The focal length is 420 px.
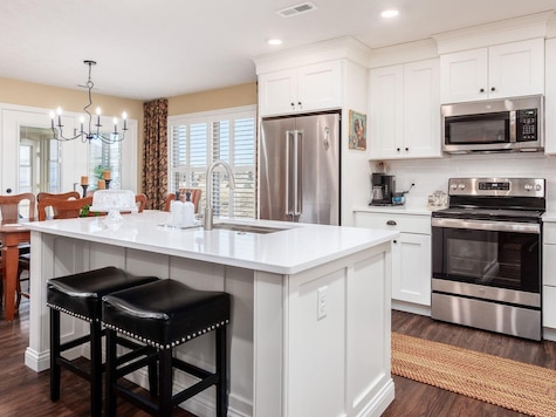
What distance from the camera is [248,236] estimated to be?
213 cm

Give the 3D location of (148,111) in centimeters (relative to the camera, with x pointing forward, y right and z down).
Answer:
(658, -206, -153)

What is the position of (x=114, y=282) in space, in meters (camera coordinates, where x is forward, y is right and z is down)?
(2.13, -0.84, 0.38)

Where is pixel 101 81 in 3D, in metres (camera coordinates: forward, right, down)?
(5.29, -2.27, -1.63)

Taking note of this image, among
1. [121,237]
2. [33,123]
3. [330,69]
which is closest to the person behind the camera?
[121,237]

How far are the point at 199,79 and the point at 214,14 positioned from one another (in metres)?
2.08

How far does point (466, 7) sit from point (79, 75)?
4184 millimetres

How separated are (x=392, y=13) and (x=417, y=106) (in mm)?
1034

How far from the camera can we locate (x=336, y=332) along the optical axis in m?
1.81

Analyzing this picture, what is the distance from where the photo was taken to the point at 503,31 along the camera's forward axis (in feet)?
11.3

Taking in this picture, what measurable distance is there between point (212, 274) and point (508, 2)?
287 cm

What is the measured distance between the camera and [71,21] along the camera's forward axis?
129 inches

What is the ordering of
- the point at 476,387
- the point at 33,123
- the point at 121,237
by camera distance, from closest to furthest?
the point at 121,237 → the point at 476,387 → the point at 33,123

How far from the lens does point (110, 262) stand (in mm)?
2536

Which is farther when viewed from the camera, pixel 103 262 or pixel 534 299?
pixel 534 299

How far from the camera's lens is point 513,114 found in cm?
344

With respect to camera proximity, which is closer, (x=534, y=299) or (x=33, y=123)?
(x=534, y=299)

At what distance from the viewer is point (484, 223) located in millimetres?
3362

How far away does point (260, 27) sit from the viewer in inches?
138

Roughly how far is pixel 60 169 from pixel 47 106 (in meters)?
0.85

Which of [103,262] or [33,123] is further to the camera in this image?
[33,123]

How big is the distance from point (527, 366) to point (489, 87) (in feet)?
7.07

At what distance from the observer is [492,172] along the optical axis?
3848 mm
